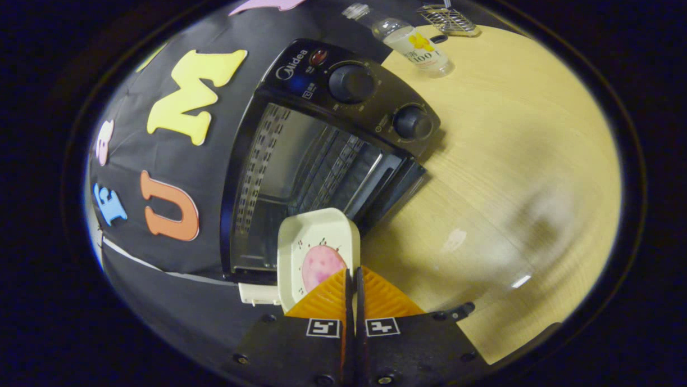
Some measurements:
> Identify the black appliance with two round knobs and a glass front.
It is a Midea toaster oven.
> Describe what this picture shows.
A fisheye view shows a gripper with orange fingers by a pale container with something pink on it, in front of a black toaster oven on a light wooden surface, with colorful letters on dark fabric and a bottle nearby.
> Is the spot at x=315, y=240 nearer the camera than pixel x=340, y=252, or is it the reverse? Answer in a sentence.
Between the spot at x=315, y=240 and pixel x=340, y=252, the one closer to the camera is pixel x=340, y=252.
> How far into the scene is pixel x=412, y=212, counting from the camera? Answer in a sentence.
From where the picture was taken, pixel x=412, y=212 is about 8.1 inches away.
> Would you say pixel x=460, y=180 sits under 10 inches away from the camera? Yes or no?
Yes.
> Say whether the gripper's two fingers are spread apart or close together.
The two gripper fingers are close together.
